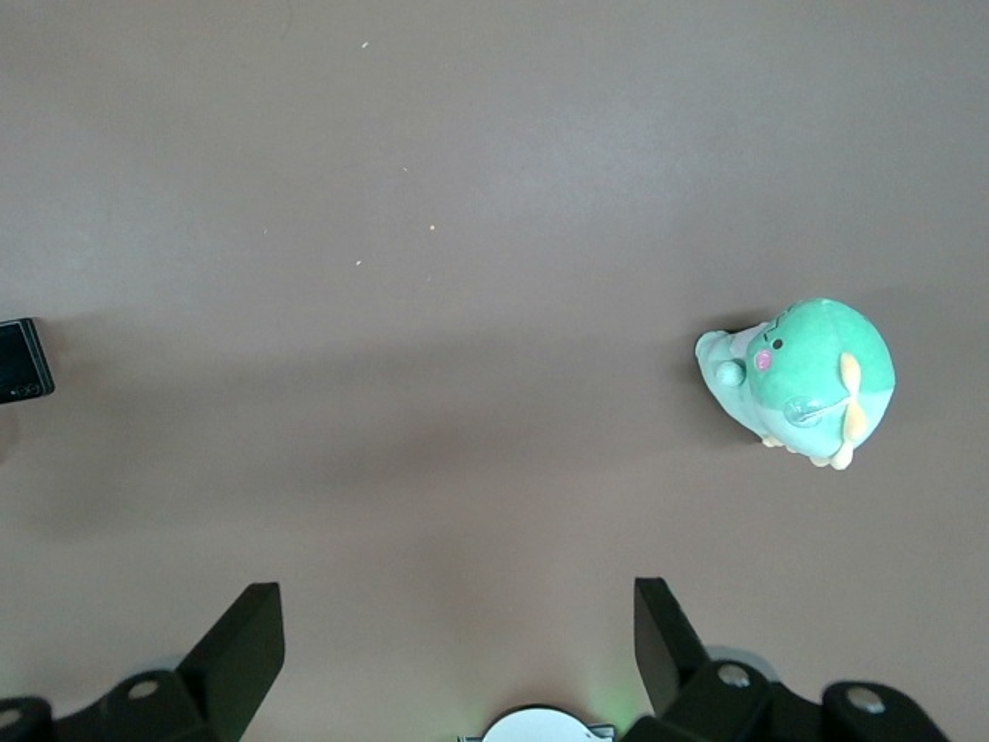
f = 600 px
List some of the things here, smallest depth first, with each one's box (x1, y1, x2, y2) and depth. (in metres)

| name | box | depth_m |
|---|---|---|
| green plush toy | [695, 298, 895, 470] | 0.440 |
| black electronic device | [0, 318, 54, 403] | 0.628 |

